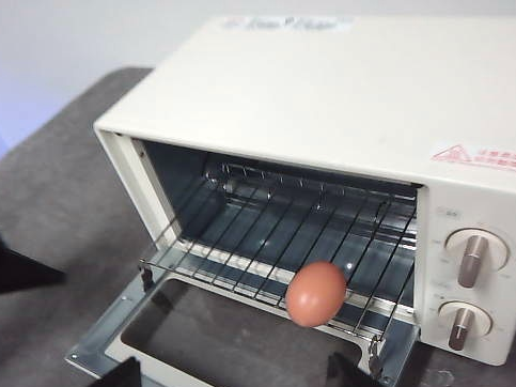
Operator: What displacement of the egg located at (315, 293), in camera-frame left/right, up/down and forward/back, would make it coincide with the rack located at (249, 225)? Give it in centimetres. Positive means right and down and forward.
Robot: (-4.5, -6.4, 18.5)
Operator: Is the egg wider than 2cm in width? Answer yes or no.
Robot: yes
